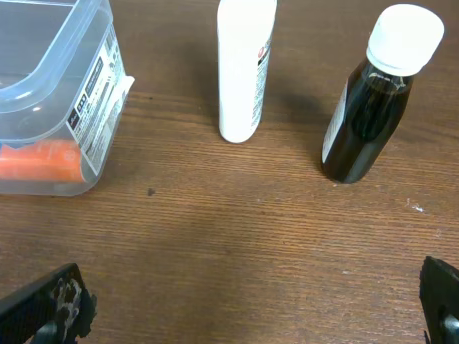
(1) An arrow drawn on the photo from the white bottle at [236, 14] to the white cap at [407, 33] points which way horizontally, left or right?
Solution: right
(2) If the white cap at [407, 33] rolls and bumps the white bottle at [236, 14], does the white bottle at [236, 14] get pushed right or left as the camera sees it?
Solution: left
